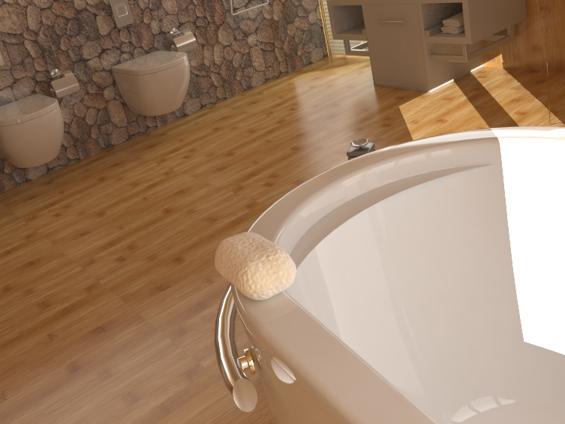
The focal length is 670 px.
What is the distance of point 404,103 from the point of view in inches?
157

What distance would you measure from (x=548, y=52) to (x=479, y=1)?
2.44 feet

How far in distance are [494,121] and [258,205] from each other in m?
1.31

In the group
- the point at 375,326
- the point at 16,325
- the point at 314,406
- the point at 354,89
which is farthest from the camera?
the point at 354,89

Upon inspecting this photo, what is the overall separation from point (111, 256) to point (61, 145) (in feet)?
5.10

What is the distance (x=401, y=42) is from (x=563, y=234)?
9.22 ft

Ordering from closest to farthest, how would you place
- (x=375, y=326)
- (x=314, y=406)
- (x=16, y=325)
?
(x=314, y=406), (x=375, y=326), (x=16, y=325)

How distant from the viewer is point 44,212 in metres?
3.61

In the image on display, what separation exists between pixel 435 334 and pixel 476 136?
47cm

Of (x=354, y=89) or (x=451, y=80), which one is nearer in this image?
(x=451, y=80)

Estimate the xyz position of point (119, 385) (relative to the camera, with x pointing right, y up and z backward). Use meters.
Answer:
(-0.52, -0.55, -2.10)

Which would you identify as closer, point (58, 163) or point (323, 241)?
point (323, 241)

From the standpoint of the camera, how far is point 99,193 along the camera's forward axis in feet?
12.2

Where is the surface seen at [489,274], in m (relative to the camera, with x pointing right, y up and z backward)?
(0.48, -0.15, -1.59)

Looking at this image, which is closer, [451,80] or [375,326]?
[375,326]

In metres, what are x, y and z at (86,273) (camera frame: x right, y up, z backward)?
(-0.85, -0.27, -2.85)

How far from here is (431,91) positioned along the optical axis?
407cm

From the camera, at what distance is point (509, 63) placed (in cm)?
414

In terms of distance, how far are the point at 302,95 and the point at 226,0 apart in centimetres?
89

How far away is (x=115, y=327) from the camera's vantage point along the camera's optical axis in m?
2.41

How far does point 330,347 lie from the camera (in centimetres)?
99

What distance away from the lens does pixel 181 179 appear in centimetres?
362

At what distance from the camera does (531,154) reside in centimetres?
145
